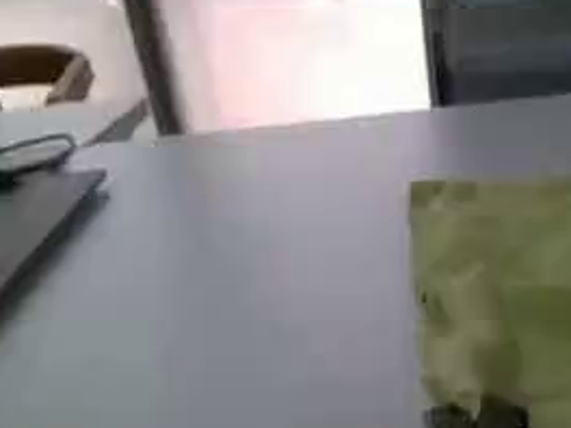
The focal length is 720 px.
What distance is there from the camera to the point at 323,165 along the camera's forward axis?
558 mm

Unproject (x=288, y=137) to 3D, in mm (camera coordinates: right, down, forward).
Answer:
(6, -68, 648)

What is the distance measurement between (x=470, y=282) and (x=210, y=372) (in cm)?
12.5

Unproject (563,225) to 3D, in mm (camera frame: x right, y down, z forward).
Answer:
(154, 6, 377)

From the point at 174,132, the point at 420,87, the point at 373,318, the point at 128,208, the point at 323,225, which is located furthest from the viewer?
the point at 174,132

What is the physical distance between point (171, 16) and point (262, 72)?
0.822 feet

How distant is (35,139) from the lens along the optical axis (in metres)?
0.761

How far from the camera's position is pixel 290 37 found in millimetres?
1786

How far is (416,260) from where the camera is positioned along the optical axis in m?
0.376

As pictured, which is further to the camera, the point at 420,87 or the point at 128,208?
the point at 420,87

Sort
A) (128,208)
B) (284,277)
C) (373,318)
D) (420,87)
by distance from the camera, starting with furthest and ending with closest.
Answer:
(420,87)
(128,208)
(284,277)
(373,318)

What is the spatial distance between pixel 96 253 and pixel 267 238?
10.9 cm

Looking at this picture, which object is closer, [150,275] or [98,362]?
[98,362]

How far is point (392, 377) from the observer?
0.292 metres

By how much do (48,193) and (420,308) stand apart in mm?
333

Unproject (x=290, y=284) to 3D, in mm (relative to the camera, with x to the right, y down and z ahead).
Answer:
(4, 38, 389)

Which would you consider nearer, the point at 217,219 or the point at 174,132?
the point at 217,219

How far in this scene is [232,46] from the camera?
6.018 ft

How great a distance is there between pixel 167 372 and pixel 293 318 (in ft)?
0.206

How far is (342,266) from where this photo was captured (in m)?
0.396

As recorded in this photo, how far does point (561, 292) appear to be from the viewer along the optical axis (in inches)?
11.84

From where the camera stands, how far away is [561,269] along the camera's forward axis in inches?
13.27

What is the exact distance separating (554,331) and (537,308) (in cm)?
1.6
